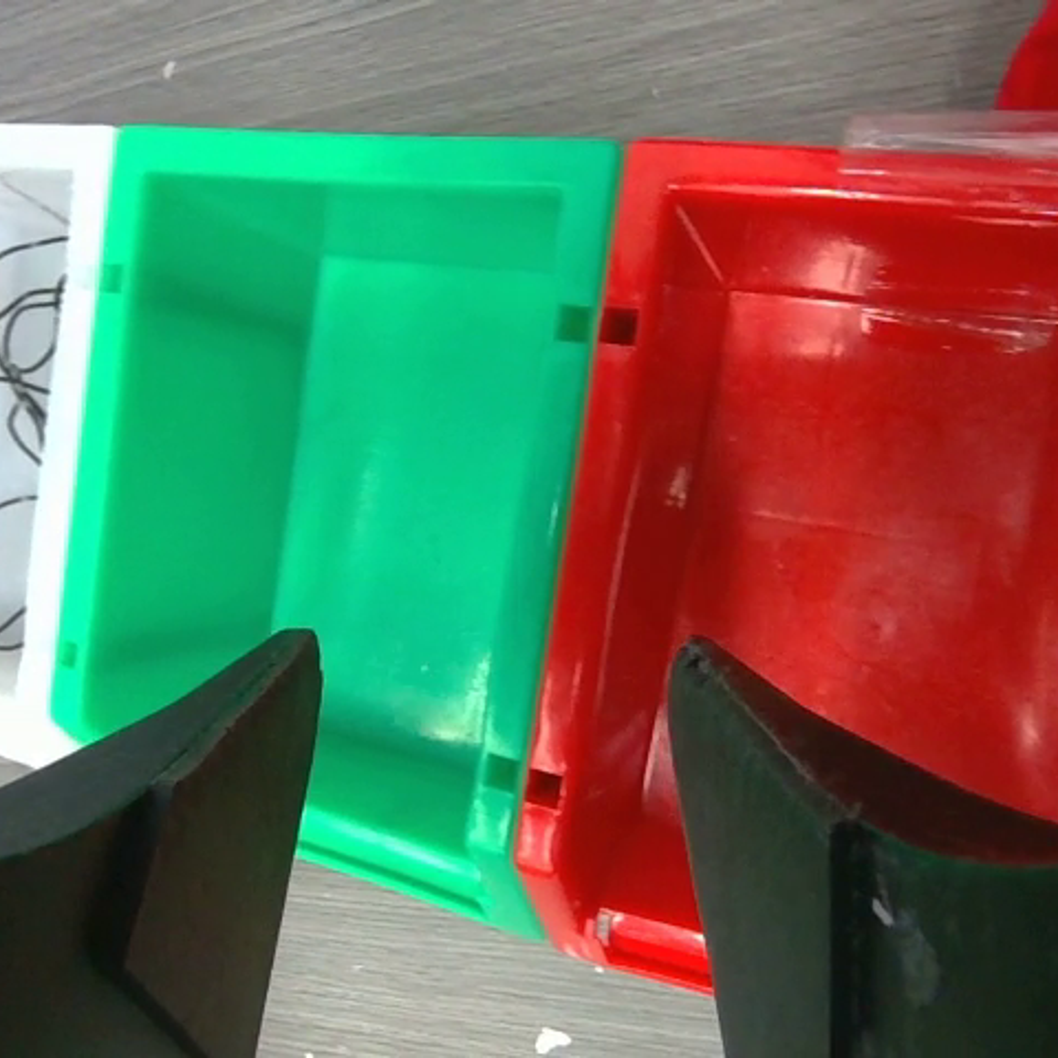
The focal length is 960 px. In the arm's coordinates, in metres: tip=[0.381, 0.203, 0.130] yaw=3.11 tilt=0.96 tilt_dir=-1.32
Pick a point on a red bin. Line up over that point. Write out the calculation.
Red bin: pixel (975, 435)
Where the gripper would land: (560, 639)
Error right in the picture: about 0.079 m
Error up in the picture: about 0.045 m
Picture right, in the arm's axes = (cos(yaw), sin(yaw)) = (cos(3.11), sin(3.11)) = (-1.000, 0.032)
Picture up, in the arm's axes = (-sin(yaw), cos(yaw)) = (-0.032, -1.000)
Move = error right * picture right + error up * picture up = 0.079 * (-1.000, 0.032) + 0.045 * (-0.032, -1.000) = (-0.080, -0.042) m
New position = tip + move = (0.381, 0.203) + (-0.080, -0.042) = (0.301, 0.161) m
Distance to move = sqrt((-0.080)^2 + (-0.042)^2) = 0.090 m
Lined up already (within 0.02 m)? 0.090 >= 0.02, so no
